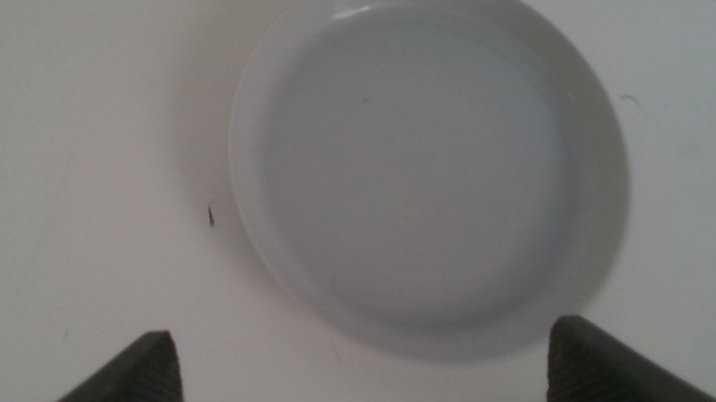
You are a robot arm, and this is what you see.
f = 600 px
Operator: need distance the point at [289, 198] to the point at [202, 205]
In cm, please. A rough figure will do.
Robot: 4 centimetres
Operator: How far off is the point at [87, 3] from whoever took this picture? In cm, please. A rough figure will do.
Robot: 28 centimetres
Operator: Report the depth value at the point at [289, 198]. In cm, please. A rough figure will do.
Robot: 27 centimetres
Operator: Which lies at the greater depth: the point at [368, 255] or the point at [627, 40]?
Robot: the point at [627, 40]
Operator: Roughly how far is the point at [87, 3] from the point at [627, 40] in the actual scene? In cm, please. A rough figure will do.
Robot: 28 centimetres
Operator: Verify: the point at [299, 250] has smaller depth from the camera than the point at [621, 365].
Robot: no
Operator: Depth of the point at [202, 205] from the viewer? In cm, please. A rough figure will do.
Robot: 26 centimetres
